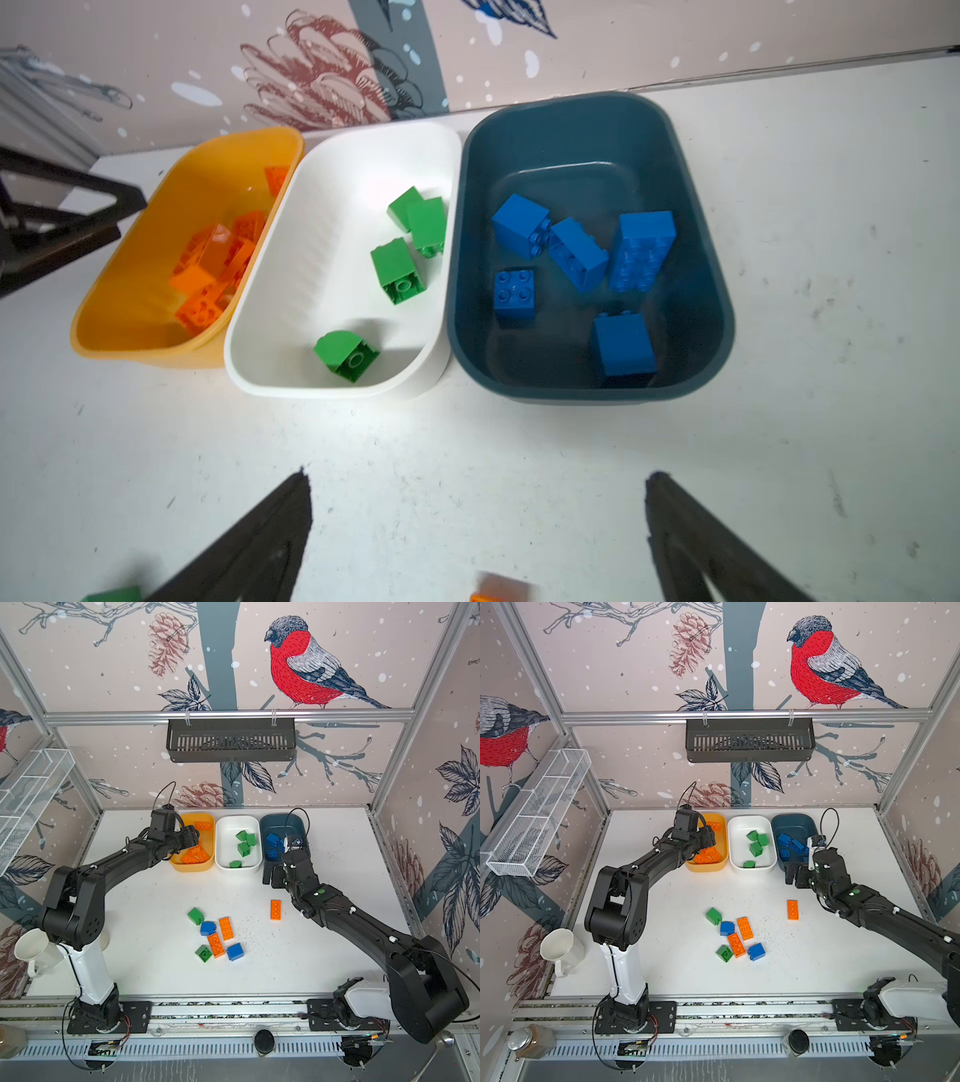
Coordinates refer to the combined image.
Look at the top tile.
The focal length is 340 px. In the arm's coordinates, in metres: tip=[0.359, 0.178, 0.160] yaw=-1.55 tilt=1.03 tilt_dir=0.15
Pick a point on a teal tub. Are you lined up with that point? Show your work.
Teal tub: pixel (571, 120)
Where the gripper would land if it went straight down: (525, 504)
Offset right in the picture ≈ 0.071 m
Offset up in the picture ≈ 0.277 m
Picture right, in the arm's axes = (cos(yaw), sin(yaw)) = (cos(-1.55), sin(-1.55)) = (0.021, -1.000)
Picture up, in the arm's axes = (-sin(yaw), cos(yaw)) = (1.000, 0.021)
Move = offset right × picture right + offset up × picture up = 0.071 × (0.021, -1.000) + 0.277 × (1.000, 0.021) = (0.278, -0.065) m
New position = tip + move = (0.359, 0.178) + (0.278, -0.065) = (0.637, 0.113) m
Distance to move = √(0.278² + (-0.065)²) = 0.285 m
Lined up (within 0.02 m)? 0.285 ≥ 0.02, so no
